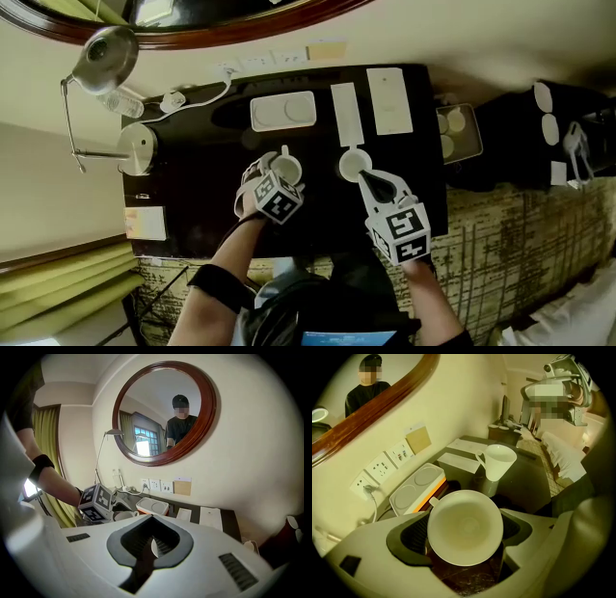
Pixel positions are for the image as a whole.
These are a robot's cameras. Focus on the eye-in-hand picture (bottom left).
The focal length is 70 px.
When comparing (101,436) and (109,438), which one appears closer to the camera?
(109,438)

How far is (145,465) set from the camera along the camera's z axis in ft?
1.57

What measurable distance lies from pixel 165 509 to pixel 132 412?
0.69m

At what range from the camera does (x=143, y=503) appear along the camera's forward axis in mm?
436

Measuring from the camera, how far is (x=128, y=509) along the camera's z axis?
0.29 metres

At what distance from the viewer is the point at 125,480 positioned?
2.424 feet

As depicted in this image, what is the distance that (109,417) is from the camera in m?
0.57

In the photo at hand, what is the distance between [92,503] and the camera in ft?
0.42

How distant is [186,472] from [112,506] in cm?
38.0

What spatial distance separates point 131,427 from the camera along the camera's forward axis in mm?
465

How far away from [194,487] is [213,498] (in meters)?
0.13

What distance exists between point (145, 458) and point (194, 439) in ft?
1.00

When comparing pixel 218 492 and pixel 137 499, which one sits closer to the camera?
pixel 218 492

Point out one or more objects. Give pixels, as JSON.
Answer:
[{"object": "round mirror", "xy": [163, 411]}]

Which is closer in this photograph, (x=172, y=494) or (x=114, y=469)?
(x=172, y=494)

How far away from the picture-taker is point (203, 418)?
22.0 cm

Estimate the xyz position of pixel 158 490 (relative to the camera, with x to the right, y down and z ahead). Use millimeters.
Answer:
(38, 95, 517)

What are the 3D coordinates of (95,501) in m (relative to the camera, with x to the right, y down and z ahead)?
(-0.136, 0.057, 0.138)
